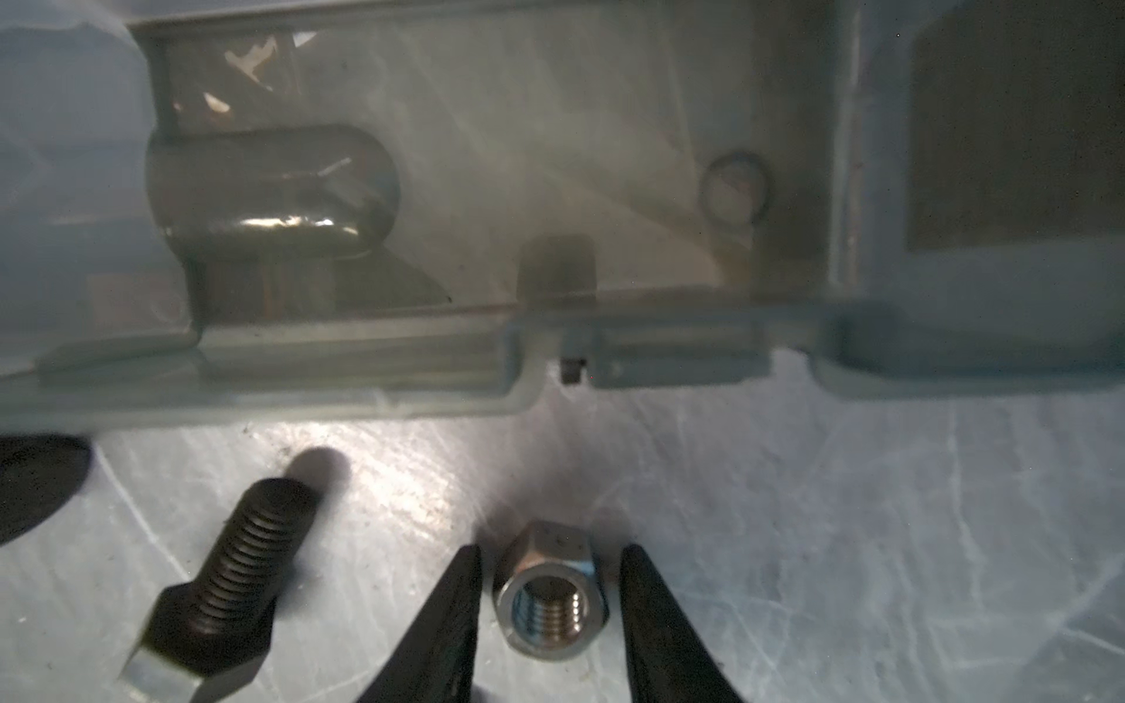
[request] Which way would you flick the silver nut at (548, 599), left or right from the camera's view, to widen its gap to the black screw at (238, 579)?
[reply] right
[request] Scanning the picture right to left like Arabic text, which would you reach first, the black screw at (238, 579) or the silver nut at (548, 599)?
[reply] the silver nut
